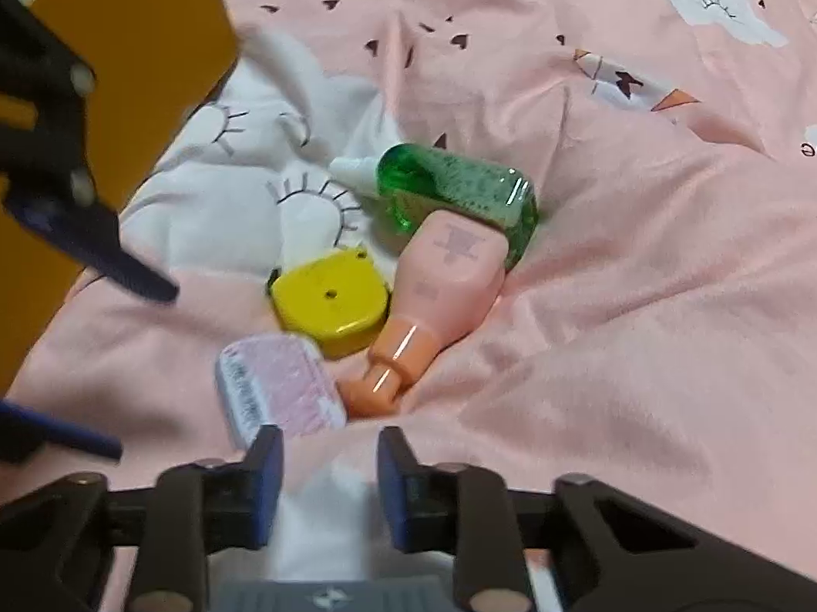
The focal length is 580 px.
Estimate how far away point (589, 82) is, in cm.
30.7
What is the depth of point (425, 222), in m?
0.270
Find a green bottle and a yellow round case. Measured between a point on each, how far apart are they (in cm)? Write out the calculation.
Green bottle: at (458, 193), depth ≈ 26.6 cm
Yellow round case: at (331, 301), depth ≈ 27.4 cm
Difference across the image ≈ 7.9 cm
Depth difference = 27.4 - 26.6 = 0.8 cm
Total distance = √(difference across the image² + depth difference²) = √(7.9² + 0.8²) = 7.9 cm
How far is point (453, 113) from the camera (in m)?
0.309
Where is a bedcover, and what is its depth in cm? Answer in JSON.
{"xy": [689, 324], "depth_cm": 18.9}
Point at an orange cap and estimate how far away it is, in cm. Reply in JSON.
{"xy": [406, 350], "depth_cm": 24.7}
